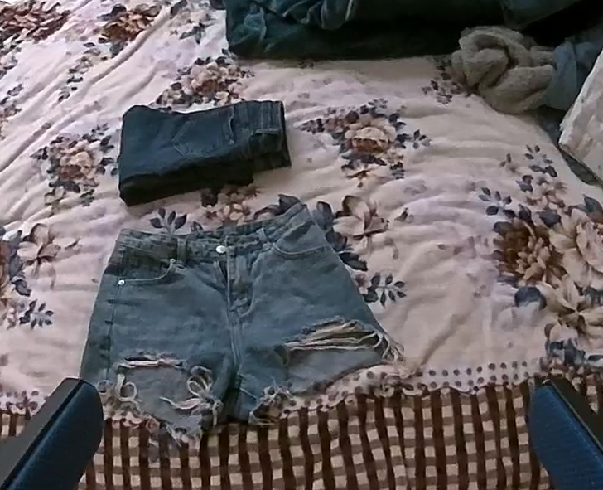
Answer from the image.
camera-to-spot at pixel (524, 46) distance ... 1.051 m
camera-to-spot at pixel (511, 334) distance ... 0.798 m
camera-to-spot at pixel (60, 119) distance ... 1.106 m
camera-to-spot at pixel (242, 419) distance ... 0.739 m
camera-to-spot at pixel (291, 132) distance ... 1.053 m
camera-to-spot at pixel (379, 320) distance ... 0.825 m
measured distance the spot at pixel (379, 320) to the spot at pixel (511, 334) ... 0.230 m
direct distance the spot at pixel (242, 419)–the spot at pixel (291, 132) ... 0.599 m
